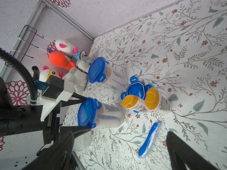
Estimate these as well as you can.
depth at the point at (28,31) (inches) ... 23.7
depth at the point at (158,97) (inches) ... 7.6
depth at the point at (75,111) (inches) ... 25.5
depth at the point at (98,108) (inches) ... 11.0
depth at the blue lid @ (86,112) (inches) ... 11.1
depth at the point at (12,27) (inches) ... 22.8
